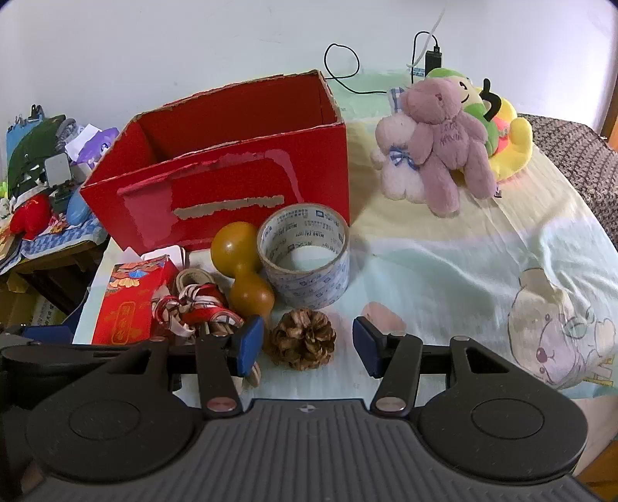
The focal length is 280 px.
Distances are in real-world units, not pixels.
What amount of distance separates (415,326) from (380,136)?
0.761 ft

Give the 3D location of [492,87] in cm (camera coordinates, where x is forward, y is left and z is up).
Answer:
(69.0, -60.6, 54.1)

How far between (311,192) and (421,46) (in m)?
0.680

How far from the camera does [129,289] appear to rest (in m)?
0.219

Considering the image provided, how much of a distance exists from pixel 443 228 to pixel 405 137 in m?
0.117

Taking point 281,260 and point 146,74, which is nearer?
point 281,260

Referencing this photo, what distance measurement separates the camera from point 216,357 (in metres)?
0.076

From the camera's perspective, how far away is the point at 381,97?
56.4cm

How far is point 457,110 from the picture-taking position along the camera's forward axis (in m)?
0.259

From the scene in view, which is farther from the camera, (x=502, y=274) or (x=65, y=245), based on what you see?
(x=65, y=245)

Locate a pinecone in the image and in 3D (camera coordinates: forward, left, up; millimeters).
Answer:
(303, 340), at (212, 4, -68)

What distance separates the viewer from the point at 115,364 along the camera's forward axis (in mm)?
63

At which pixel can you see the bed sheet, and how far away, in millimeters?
(444, 263), 277 millimeters

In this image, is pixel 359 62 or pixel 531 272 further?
pixel 359 62

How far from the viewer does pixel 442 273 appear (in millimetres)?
272

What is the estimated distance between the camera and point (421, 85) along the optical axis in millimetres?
273

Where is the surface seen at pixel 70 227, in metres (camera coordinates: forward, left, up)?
(0.415, 0.466, 0.046)

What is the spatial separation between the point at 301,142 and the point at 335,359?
0.186 metres

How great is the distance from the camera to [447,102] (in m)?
0.254
